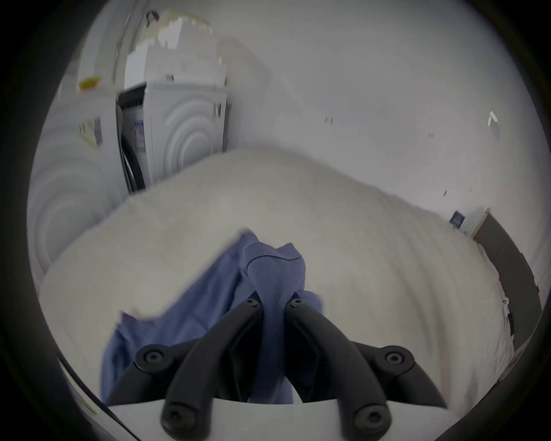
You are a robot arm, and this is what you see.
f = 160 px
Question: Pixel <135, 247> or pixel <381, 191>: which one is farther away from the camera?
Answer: Pixel <381, 191>

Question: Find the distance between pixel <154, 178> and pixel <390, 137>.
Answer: 48.0 in

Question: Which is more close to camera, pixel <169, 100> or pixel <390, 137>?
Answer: Pixel <169, 100>

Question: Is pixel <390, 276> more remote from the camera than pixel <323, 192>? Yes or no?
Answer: No

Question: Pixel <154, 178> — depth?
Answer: 20.2 in

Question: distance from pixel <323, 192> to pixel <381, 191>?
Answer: 22.5 in

